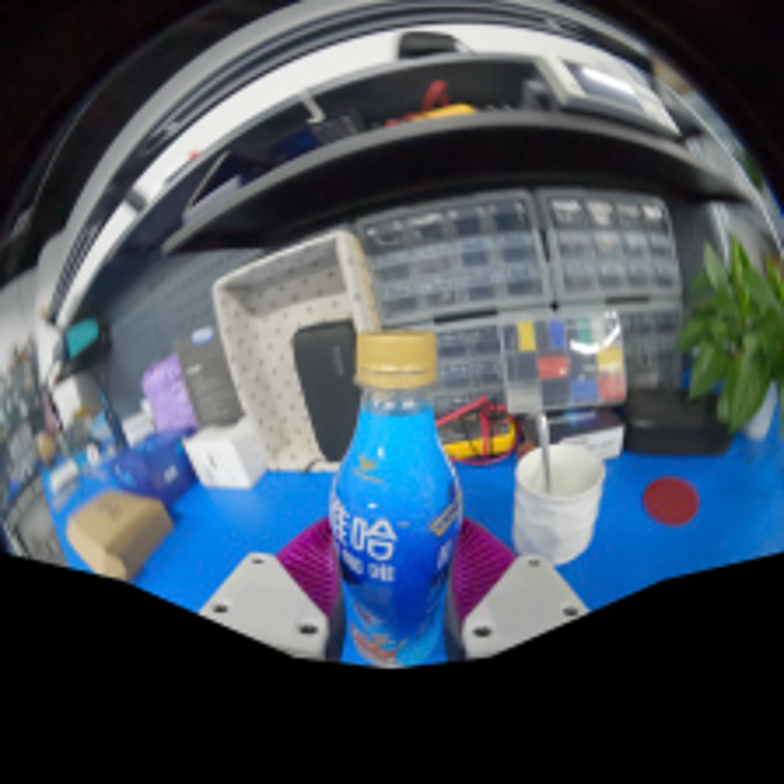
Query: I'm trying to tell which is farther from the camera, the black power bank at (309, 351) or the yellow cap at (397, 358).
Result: The black power bank is farther.
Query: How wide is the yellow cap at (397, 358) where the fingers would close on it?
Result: Maybe 2.5 cm.
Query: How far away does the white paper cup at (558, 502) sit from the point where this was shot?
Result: Depth: 19.2 cm.
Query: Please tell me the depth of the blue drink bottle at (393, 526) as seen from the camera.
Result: Its depth is about 9.3 cm.
